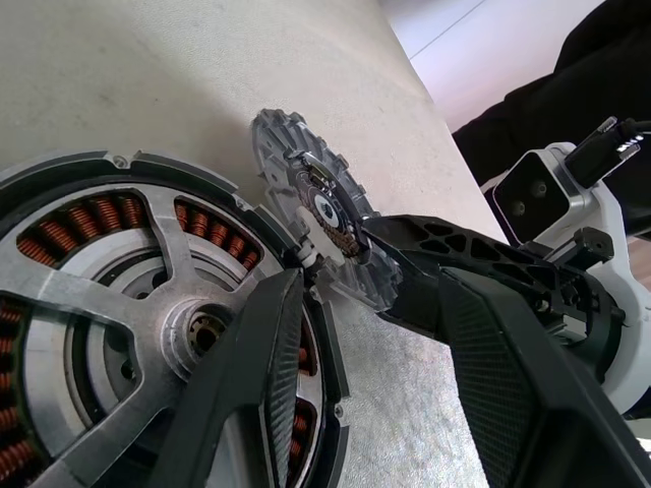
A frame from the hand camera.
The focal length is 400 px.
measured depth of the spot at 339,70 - 35.9cm
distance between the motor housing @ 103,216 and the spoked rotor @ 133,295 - 2.0cm
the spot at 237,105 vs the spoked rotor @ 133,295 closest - the spoked rotor @ 133,295
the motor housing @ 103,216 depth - 9.2cm
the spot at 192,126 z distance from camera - 16.6cm
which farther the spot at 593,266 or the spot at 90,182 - the spot at 593,266
